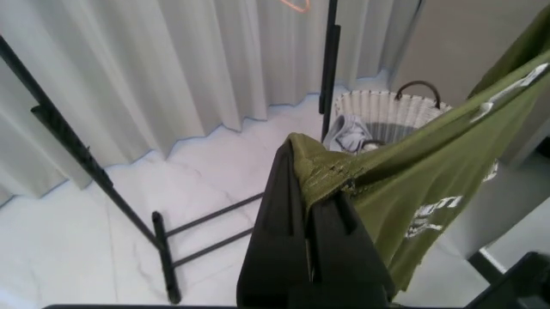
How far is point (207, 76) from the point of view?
135.5 centimetres

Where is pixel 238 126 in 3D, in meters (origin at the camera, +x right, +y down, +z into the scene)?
(-0.196, -0.167, 1.543)

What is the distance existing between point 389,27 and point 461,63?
49.5 centimetres

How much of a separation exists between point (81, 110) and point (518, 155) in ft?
6.411

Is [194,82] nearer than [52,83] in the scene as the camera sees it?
No

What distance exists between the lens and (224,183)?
4.424 feet

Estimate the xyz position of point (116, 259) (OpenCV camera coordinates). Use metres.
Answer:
(-0.632, 0.412, 1.110)

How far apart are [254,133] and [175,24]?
670mm

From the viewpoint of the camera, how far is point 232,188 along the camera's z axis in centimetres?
132.6

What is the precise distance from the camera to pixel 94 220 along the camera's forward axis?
4.056 ft

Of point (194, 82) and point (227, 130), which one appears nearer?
point (194, 82)

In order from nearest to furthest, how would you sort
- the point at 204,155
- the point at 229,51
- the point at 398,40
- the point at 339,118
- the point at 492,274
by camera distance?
the point at 339,118 < the point at 492,274 < the point at 229,51 < the point at 204,155 < the point at 398,40

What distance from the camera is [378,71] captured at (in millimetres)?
1898

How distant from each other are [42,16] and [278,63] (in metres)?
0.969

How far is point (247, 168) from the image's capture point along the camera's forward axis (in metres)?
1.404

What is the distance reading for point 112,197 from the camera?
0.776 metres

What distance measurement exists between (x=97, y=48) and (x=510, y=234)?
1586 millimetres

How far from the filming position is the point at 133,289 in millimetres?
1030

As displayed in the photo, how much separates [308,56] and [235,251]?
1.085 meters

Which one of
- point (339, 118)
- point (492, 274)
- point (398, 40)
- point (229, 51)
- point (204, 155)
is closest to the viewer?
point (339, 118)

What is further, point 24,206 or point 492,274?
point 24,206

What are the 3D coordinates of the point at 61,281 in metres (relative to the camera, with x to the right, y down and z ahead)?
(-0.815, 0.479, 1.059)

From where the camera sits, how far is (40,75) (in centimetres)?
104.4
